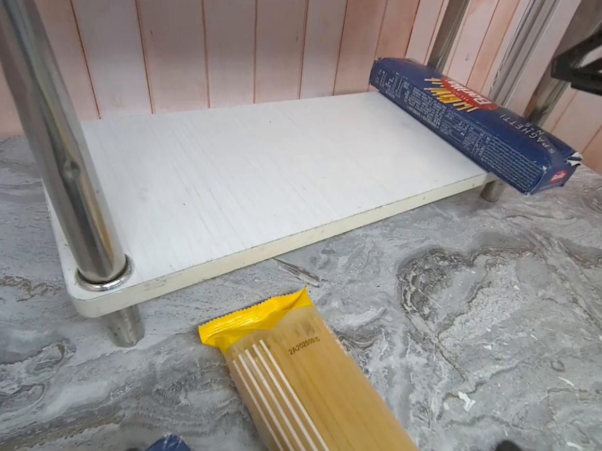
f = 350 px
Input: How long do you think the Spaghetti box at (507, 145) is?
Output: 274 millimetres.
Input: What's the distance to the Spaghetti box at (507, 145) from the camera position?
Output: 361 millimetres.
